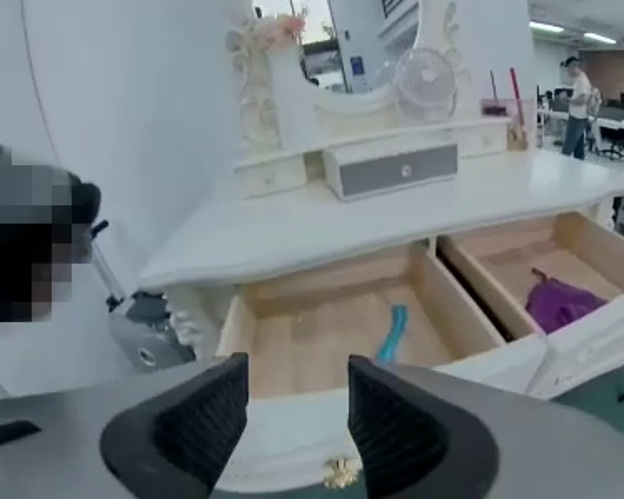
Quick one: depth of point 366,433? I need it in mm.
93
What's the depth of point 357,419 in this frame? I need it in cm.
10.0
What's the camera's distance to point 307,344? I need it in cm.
37.7
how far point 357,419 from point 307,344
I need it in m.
0.287
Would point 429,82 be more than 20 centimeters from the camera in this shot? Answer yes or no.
yes
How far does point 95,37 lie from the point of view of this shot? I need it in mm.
447
